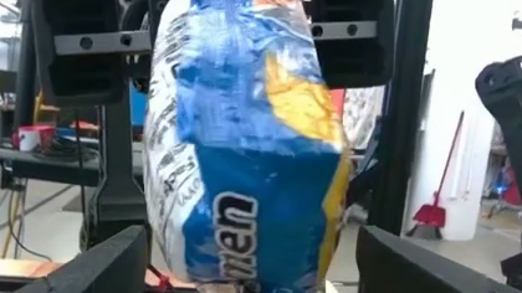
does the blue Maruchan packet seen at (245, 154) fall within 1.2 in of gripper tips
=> no
